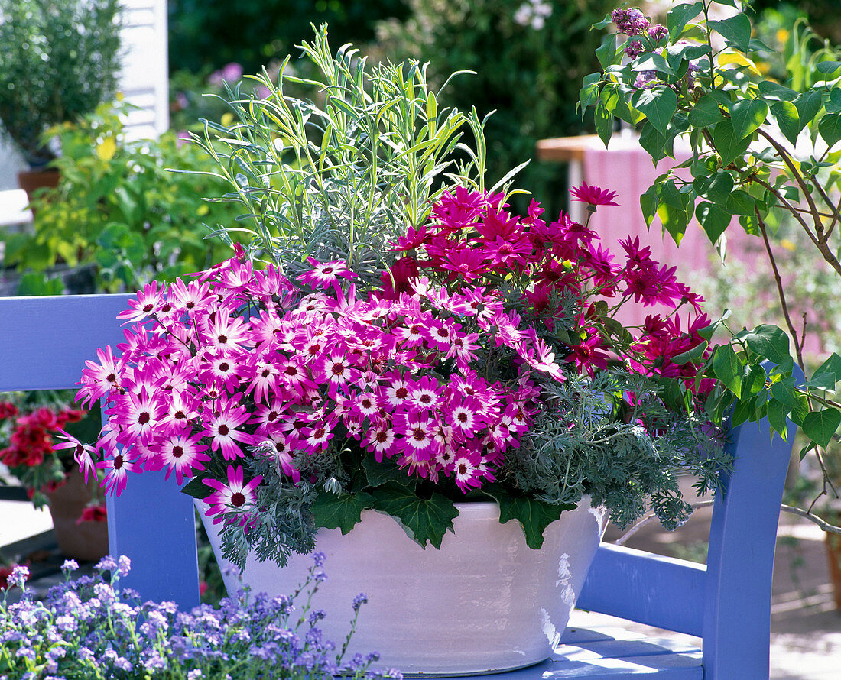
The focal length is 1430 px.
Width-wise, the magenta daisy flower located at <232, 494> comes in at 5.3 cm.
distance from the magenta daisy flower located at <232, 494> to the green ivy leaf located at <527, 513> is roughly 23.9 cm
